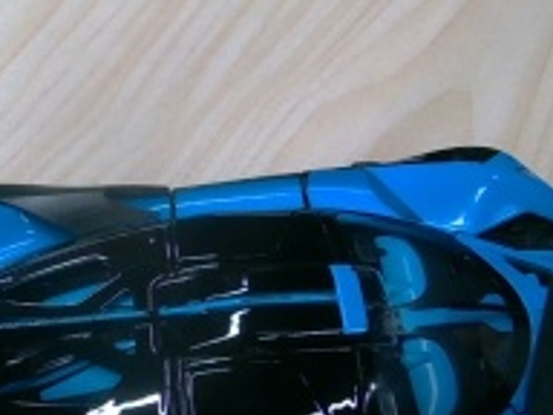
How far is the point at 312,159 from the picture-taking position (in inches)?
6.09

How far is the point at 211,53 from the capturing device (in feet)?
0.564

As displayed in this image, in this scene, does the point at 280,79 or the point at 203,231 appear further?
the point at 280,79

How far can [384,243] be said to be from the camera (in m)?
0.109

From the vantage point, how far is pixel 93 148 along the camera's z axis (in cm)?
15.1

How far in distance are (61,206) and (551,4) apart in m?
0.154

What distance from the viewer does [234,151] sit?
0.505 feet

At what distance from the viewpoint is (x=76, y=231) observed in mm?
100

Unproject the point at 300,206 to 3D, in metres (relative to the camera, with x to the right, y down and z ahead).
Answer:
(0.004, 0.000, 0.112)

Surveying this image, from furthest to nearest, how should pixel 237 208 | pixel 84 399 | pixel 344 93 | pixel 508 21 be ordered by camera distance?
pixel 508 21, pixel 344 93, pixel 237 208, pixel 84 399

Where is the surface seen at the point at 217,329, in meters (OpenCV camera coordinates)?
(-0.009, 0.018, 0.093)

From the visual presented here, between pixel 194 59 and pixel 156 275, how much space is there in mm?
89

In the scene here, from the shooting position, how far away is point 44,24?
17.3 centimetres

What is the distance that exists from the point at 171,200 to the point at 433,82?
0.093 meters

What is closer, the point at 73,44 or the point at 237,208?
the point at 237,208

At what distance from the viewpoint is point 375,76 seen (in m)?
0.172

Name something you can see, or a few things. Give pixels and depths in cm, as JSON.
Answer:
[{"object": "blue toy car", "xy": [208, 361], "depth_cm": 9.1}]
